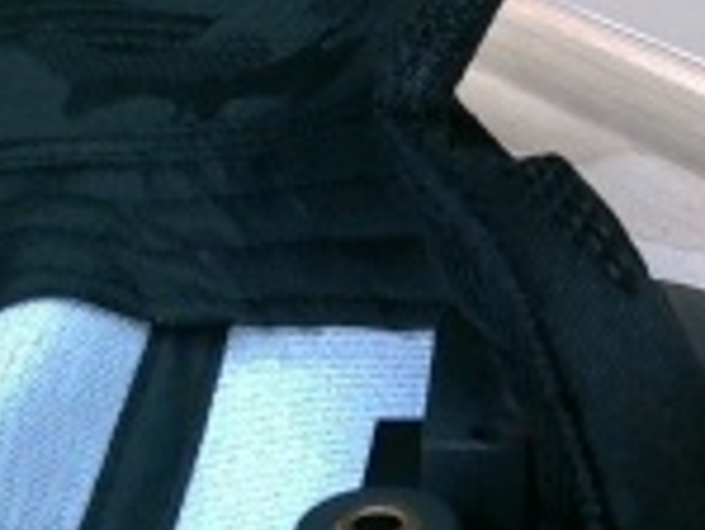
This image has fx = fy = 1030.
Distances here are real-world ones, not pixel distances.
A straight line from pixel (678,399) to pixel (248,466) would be 92 mm long.
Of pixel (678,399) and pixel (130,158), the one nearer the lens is pixel (678,399).
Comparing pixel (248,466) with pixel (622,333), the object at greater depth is pixel (248,466).
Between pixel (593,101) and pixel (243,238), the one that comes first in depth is pixel (243,238).
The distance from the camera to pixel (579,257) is 94 mm.
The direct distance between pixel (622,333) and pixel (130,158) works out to 115 mm.
